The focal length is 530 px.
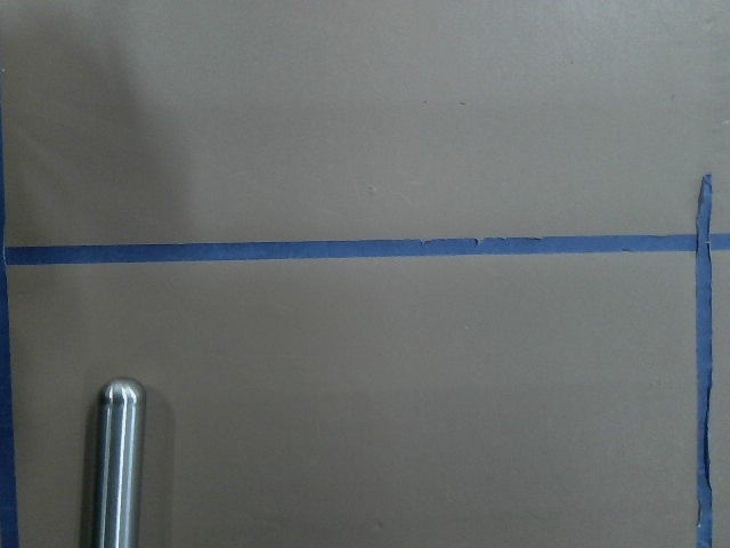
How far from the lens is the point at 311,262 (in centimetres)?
29.9

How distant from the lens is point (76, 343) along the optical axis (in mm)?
292

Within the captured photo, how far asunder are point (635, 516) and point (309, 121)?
298 mm

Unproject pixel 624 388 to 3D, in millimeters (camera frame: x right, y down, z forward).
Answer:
(152, 65, 310)

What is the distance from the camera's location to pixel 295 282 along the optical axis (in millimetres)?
299

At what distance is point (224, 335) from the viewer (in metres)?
0.297

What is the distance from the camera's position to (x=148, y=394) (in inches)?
11.60

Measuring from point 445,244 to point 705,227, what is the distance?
0.508 feet

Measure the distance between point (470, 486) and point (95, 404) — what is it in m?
0.216

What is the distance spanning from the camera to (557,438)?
30.9cm

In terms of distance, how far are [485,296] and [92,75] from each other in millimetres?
250

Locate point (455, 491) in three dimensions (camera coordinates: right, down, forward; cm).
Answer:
(5.2, 12.3, 30.6)

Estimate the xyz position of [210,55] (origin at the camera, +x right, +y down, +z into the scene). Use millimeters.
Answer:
(-86, -122, 293)

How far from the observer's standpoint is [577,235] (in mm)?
307

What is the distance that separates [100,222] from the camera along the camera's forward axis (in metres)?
0.292

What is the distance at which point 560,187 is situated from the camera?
306mm

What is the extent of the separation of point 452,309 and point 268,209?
118 millimetres

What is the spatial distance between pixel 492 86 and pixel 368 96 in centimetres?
7.1
